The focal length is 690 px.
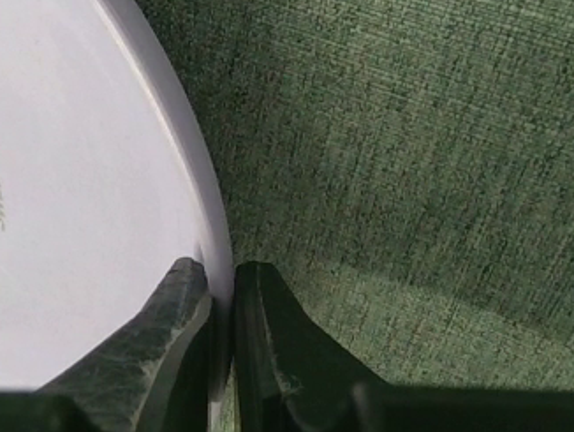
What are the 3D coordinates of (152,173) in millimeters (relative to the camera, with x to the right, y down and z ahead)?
(-29, -9, 147)

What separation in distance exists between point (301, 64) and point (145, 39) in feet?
0.111

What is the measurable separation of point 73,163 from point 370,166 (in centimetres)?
6.7

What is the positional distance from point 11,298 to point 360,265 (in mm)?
100

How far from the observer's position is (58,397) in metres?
0.033

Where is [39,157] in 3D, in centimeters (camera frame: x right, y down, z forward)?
(-5.8, -1.4, 15.9)

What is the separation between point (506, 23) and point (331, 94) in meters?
0.035

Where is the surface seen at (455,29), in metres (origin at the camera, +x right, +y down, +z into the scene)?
(0.030, -0.034, 0.125)

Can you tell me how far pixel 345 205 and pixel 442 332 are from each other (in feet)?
0.121

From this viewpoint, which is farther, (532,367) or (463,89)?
(532,367)

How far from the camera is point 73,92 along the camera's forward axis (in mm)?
145

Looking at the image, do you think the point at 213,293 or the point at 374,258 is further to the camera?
the point at 374,258

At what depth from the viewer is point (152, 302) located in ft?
0.367

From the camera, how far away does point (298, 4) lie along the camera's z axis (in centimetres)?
13.3

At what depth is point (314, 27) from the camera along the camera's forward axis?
0.440 feet

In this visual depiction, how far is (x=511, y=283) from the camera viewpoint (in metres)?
0.147

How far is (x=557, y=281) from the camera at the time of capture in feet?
0.470

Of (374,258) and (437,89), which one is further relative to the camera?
(374,258)

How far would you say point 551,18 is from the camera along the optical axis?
0.119 m

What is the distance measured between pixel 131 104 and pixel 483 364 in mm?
96

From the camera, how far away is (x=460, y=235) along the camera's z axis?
0.146 meters
